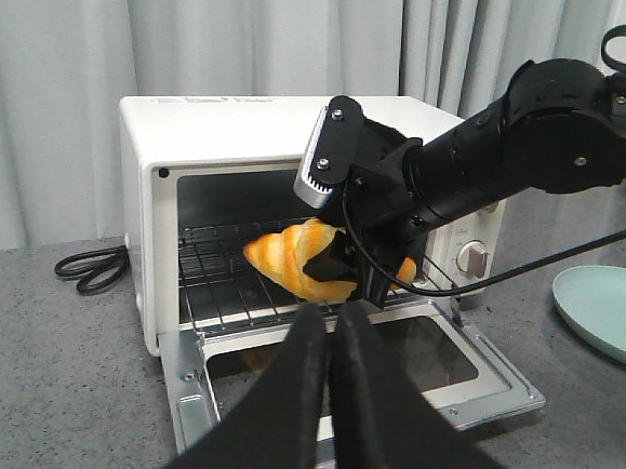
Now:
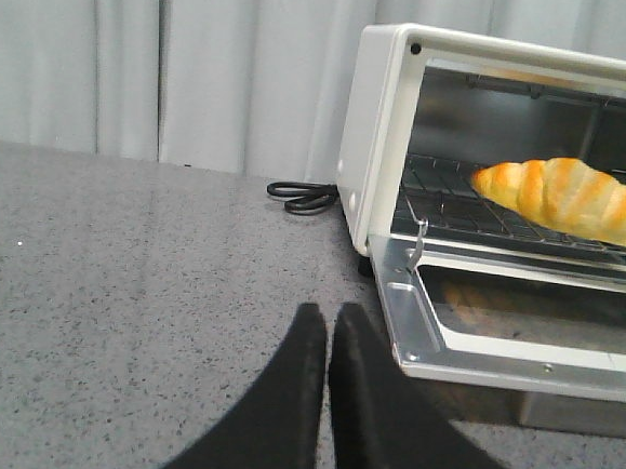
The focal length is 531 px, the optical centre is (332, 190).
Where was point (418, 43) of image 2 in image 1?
[165, 168]
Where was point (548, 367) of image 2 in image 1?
hidden
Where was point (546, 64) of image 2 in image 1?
[285, 162]
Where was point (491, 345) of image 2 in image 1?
hidden
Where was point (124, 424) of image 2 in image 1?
out of view
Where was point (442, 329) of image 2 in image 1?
hidden
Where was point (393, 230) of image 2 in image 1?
[182, 320]
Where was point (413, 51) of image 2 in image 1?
[162, 175]
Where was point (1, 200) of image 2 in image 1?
out of view
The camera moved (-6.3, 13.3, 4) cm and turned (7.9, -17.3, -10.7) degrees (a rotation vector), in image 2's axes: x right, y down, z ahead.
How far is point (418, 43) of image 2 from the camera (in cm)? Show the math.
In image 1: (165, 168)
Lens distortion: small
Corrected for the turn = (165, 168) rotated by (-7.9, 17.3, 10.7) degrees = (330, 226)
Parallax in y = 226 − 43 = 183 px
Pixels from centre = 226 − 190 = 36 px
Depth = (focal length × move down − pixels from centre × move ahead) / parallax = (531 × 13.3 − 36 × 4) / 183 = (7062.3 − 144) / 183 = 6918.3 / 183 = 37.8 cm
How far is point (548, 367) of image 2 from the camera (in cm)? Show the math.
In image 1: hidden, so can't triangulate
Estimated depth ≈ 29.3 cm
